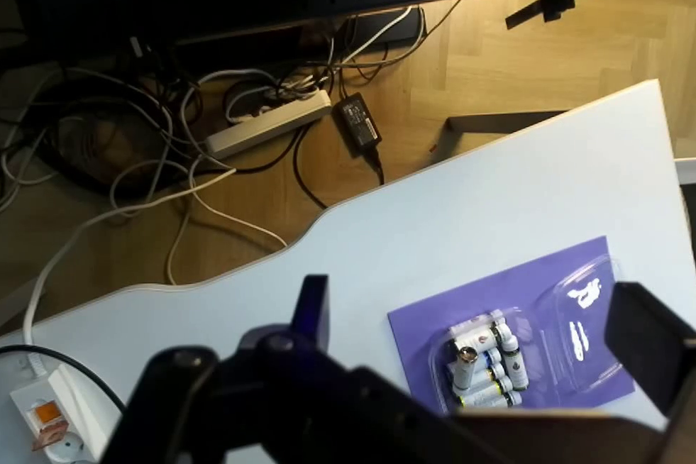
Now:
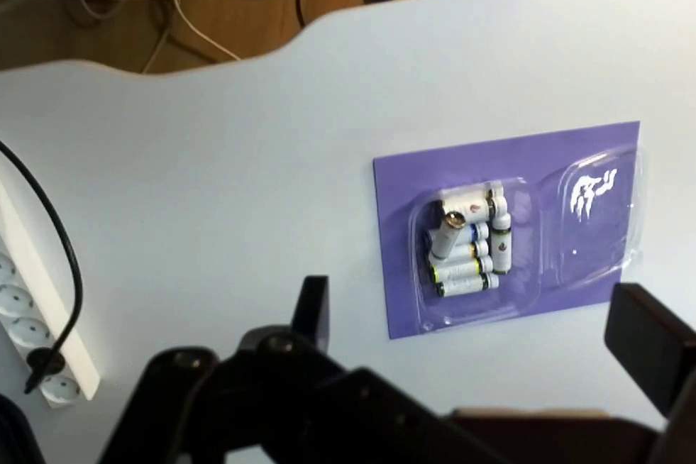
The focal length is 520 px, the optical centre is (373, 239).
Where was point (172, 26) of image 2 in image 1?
[191, 210]
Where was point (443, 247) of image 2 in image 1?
[464, 379]
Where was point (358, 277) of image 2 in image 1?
hidden
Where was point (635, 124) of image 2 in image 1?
[602, 238]
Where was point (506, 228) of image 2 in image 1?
[515, 349]
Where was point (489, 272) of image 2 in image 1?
[510, 390]
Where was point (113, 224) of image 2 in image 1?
hidden
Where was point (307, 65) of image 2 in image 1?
[320, 252]
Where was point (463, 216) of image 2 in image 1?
[474, 349]
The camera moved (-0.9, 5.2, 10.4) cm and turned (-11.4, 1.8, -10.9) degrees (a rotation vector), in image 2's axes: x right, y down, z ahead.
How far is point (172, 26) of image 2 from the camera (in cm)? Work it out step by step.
Same point in image 1: (191, 210)
Lens distortion: small
Corrected for the turn = (191, 210) rotated by (11.4, -1.8, 10.9) degrees = (184, 65)
Shift in y = 65 - 26 = 39 px
Pixels from centre = 65 - 239 = -174 px
Depth = (focal length * move down - pixels from centre * move ahead) / shift = (520 * 5.2 - (-174) * 10.4) / 39 = (2704 - (-1809.6)) / 39 = 4513.6 / 39 = 115.7 cm
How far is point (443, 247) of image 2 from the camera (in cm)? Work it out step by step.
Same point in image 1: (464, 379)
Lens distortion: small
Corrected for the turn = (464, 379) rotated by (11.4, -1.8, 10.9) degrees = (427, 285)
Shift in y = 285 - 247 = 38 px
Pixels from centre = 285 - 239 = 46 px
Depth = (focal length * move down - pixels from centre * move ahead) / shift = (520 * 5.2 - 46 * 10.4) / 38 = (2704 - 478.4) / 38 = 2225.6 / 38 = 58.6 cm
